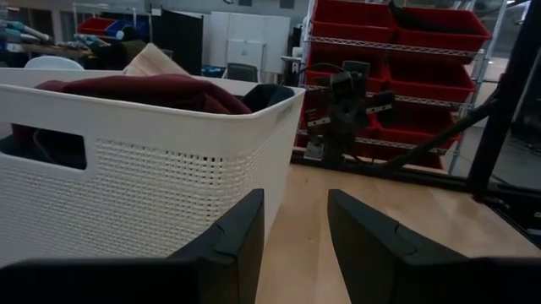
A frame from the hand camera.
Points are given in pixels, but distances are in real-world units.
Straight-line distance, the spot at pixel (344, 56) to the spot at pixel (99, 12): 444 cm.
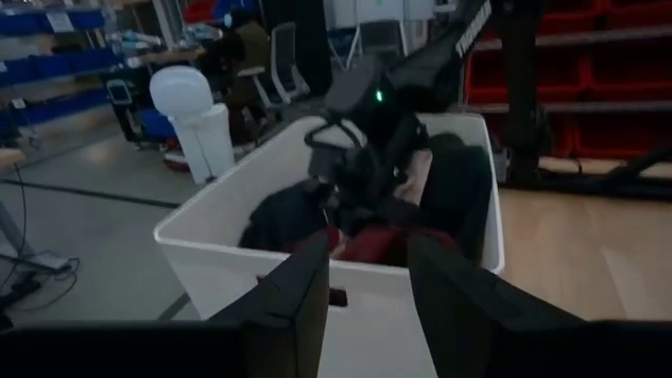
Straight-line distance, the spot at pixel (596, 297) to the spot at pixel (490, 50): 178 cm.
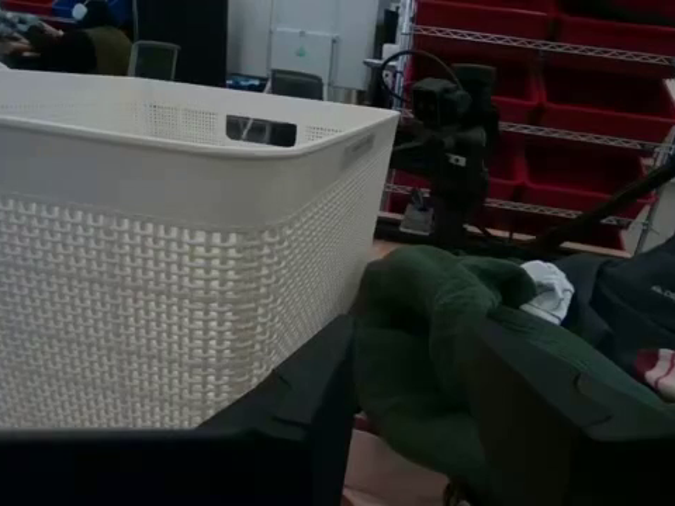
Straight-line distance, the spot at pixel (249, 45) to the spot at pixel (641, 290): 395 cm.
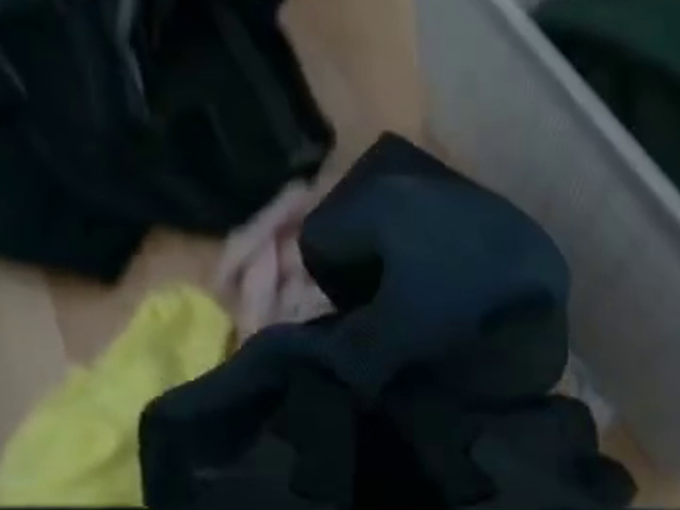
Straight-line distance, the spot at pixel (20, 83) to the spot at pixel (24, 344): 20 cm.
